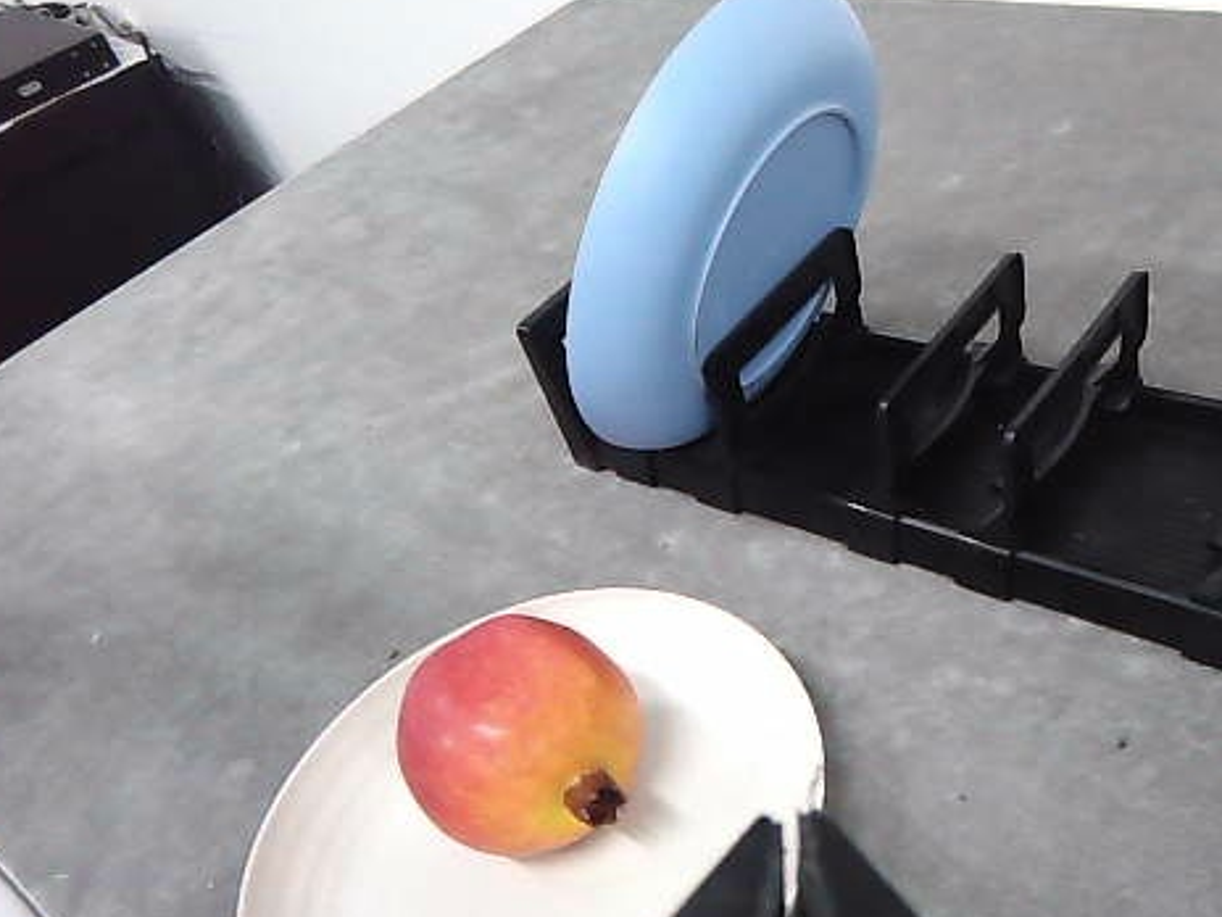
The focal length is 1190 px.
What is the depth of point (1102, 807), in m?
0.381
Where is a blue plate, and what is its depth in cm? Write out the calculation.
Location: (743, 156)
Edges: (577, 399), (852, 13)
Size in pixels = √((852 − 577)² + (399 − 13)²) = 474 px
True size ≈ 18.0 cm
Distance = focal length × true size / size in pixels = 1190 × 18.0 / 474 = 45.2 cm
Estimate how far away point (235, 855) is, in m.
0.448
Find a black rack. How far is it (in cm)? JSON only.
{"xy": [1094, 494], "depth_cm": 47.2}
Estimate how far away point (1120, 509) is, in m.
0.462
